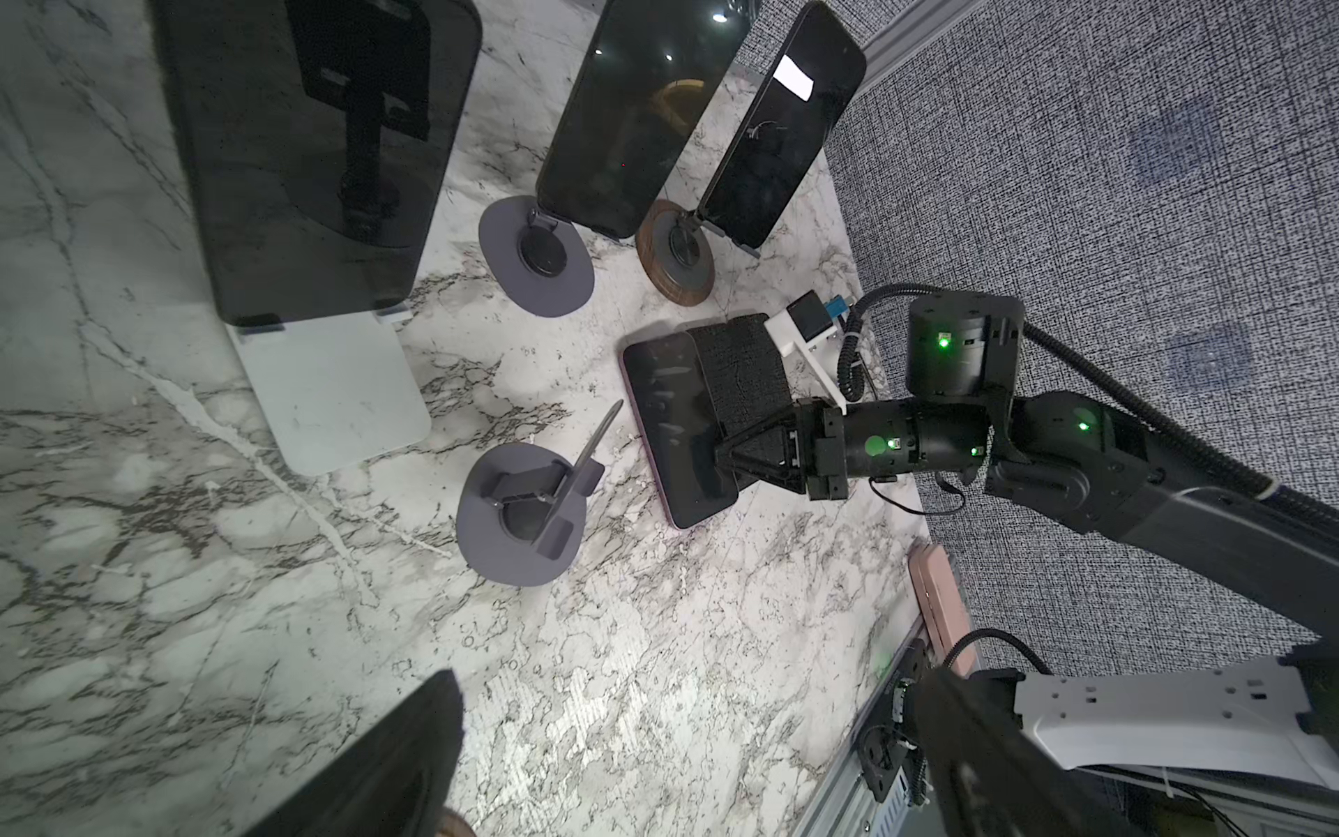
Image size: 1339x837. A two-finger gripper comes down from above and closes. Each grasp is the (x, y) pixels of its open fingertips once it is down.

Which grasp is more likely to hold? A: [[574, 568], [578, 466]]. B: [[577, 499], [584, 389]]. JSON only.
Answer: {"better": "B", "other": "finger_hits_object"}

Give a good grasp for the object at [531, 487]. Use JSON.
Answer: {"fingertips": [[481, 519], [591, 503]]}

